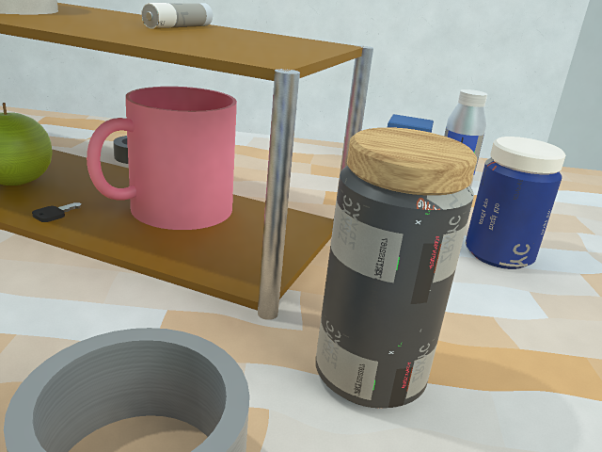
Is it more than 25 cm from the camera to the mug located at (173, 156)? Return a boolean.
true

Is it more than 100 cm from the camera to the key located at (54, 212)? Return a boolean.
false

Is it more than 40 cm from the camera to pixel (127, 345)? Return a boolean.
false

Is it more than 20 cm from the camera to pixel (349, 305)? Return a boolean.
true

